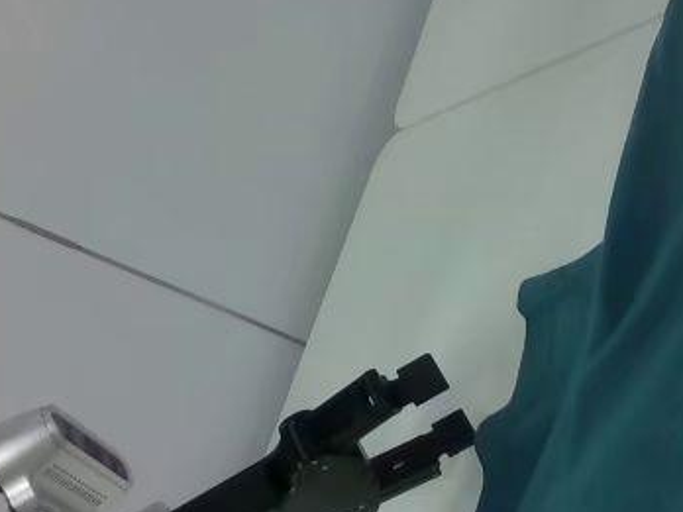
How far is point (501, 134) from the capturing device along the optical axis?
712 millimetres

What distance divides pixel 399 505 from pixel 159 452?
277 mm

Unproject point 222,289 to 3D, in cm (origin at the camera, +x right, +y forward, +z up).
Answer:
(-8.8, 88.2, -2.5)

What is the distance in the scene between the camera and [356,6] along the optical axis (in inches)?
35.92

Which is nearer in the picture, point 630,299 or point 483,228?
point 630,299

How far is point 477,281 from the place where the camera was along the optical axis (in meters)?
0.664

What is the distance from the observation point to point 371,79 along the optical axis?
916 mm

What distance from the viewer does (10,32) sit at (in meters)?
0.823

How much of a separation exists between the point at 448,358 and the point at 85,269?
309mm

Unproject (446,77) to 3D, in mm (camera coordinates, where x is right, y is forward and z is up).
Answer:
(74, 832, 125)

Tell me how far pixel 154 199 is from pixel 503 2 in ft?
0.927

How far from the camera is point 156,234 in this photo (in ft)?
2.832

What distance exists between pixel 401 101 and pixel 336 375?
0.224 metres

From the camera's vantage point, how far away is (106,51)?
0.844 m

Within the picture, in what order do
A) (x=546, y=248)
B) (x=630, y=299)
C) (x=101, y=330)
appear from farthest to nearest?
(x=101, y=330) > (x=546, y=248) > (x=630, y=299)

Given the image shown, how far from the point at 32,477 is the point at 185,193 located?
0.346 m

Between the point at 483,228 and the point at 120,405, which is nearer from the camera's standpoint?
the point at 483,228

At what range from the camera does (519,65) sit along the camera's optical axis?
72.8 centimetres

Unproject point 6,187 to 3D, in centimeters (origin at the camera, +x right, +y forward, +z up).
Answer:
(-22.8, 82.8, 4.7)

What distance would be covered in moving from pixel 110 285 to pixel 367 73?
252 mm

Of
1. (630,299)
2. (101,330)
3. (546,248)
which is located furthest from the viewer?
(101,330)

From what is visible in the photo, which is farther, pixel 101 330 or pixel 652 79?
pixel 101 330

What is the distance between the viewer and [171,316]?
0.869 metres
